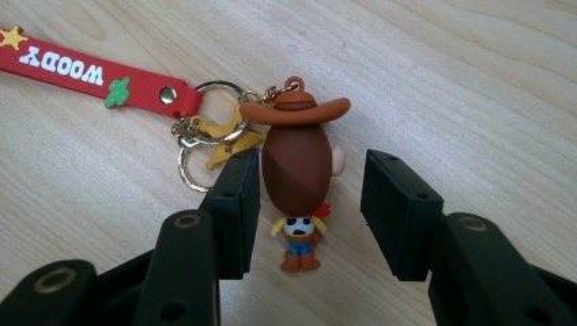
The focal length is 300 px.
What's the camera's distance to the red strap at x=94, y=72?
12.5cm.
Let me know the depth of the point at x=342, y=237.
12.6cm.
Tell which is farther away: the point at x=25, y=112 or the point at x=135, y=281.
The point at x=25, y=112.
Is the separation between the point at x=87, y=280 and the camera under 10cm?
Yes.
